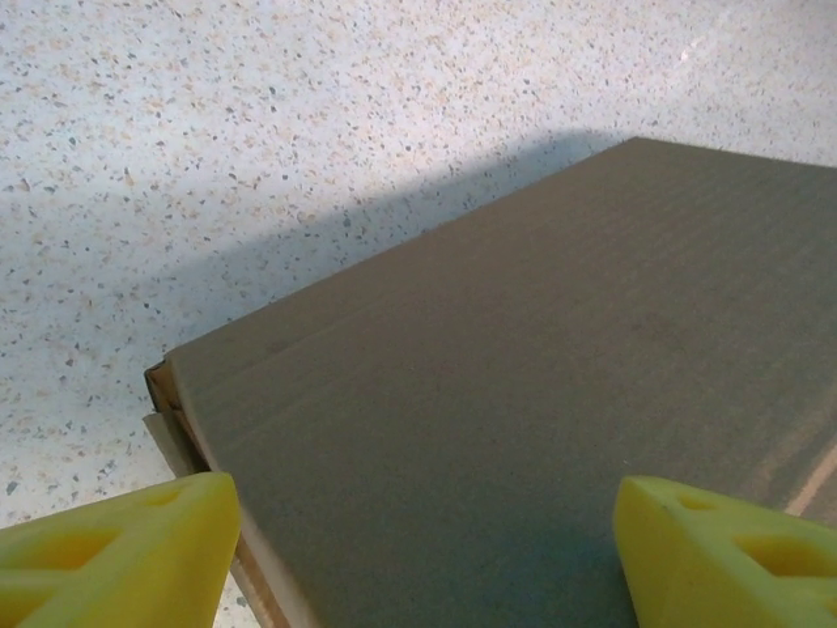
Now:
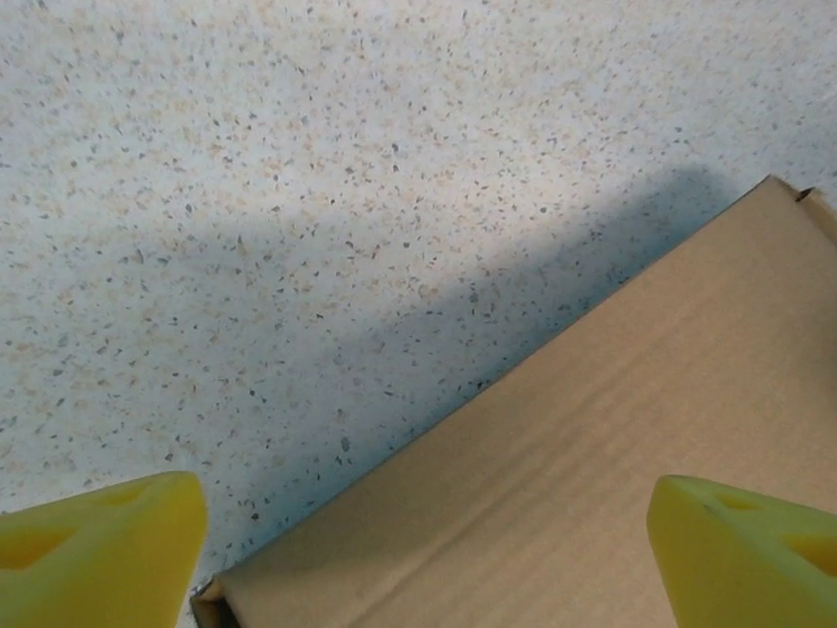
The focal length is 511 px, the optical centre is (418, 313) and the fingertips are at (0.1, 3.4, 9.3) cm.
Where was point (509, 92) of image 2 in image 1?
[377, 43]
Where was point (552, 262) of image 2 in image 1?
[416, 193]
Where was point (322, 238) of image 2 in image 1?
[206, 171]
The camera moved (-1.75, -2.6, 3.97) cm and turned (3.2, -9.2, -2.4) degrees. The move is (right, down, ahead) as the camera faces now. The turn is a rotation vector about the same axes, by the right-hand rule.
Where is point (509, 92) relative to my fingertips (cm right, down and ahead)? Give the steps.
In image 1: (377, 43)
Lens distortion: small
Without the rotation = (377, 43) rotated by (-3.2, 9.2, 2.4) degrees = (470, 78)
Disparity in x = 470 - 509 = -39 px
Pixels from centre = 470 - 418 = 52 px
Depth = (focal length * move right - pixels from centre * move ahead) / disparity = (511 * (-1.75) - 52 * 3.97) / (-39) = (-894.25 - 206.44) / (-39) = -1100.69 / (-39) = 28.2 cm
Right of the camera = (x - centre x) * depth / focal length = (509 - 418) * 28.2 / 511 = 5.0 cm
Down from the camera = (y - centre y) * depth / focal length = (92 - 313) * 28.2 / 511 = -12.2 cm
Offset = (right, down, depth) - fingertips = (5.0, -12.2, 28.2) - (0.1, 3.4, 9.3) = (4.9, -15.6, 18.9) cm
Would the fingertips close on that exact spot? no
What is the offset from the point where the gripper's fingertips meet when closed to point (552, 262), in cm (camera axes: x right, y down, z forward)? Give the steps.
In image 1: (416, 193)
Lens distortion: small
Without the rotation = (416, 193) rotated by (-3.2, 9.2, 2.4) degrees = (503, 223)
Disparity in x = 503 - 552 = -49 px
Pixels from centre = 503 - 418 = 85 px
Depth = (focal length * move right - pixels from centre * move ahead) / disparity = (511 * (-1.75) - 85 * 3.97) / (-49) = (-894.25 - 337.45) / (-49) = -1231.7 / (-49) = 25.1 cm
Right of the camera = (x - centre x) * depth / focal length = (552 - 418) * 25.1 / 511 = 6.6 cm
Down from the camera = (y - centre y) * depth / focal length = (262 - 313) * 25.1 / 511 = -2.5 cm
Offset = (right, down, depth) - fingertips = (6.6, -2.5, 25.1) - (0.1, 3.4, 9.3) = (6.5, -5.9, 15.8) cm
Would the fingertips close on that exact spot? no
